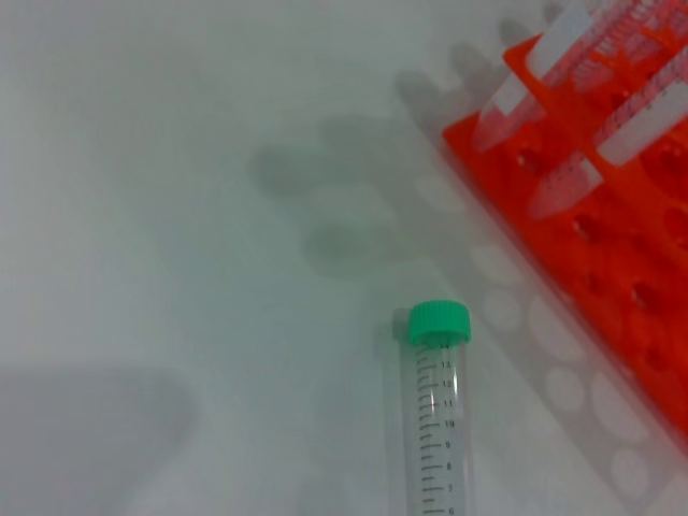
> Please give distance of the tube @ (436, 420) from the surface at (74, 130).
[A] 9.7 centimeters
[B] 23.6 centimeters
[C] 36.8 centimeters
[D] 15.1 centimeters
D
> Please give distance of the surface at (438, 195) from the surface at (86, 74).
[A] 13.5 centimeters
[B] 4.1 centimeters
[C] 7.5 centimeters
A
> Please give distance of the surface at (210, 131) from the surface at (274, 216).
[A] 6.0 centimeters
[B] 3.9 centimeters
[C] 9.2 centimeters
B
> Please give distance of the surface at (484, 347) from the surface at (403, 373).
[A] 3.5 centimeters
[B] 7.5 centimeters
A
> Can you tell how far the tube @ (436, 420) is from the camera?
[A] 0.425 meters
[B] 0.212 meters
B
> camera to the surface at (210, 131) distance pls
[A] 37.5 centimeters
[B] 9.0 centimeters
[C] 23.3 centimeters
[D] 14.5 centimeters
C
